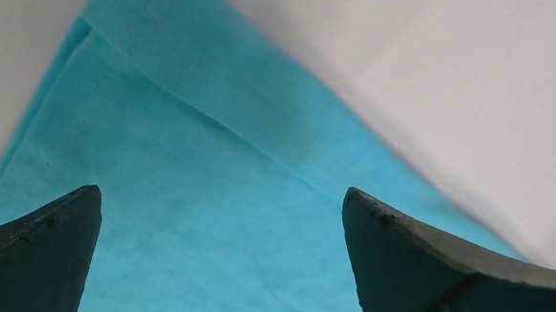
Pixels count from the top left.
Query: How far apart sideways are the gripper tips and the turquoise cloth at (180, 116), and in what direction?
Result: From here, 1.5 centimetres left.
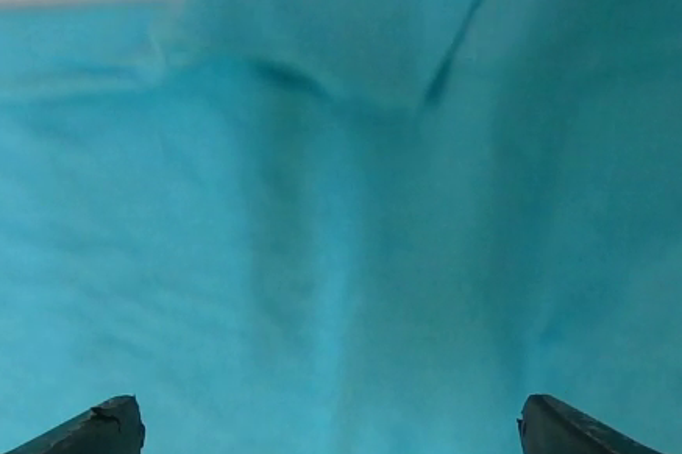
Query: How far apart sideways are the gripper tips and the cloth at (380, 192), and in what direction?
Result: From here, 1.4 centimetres right.
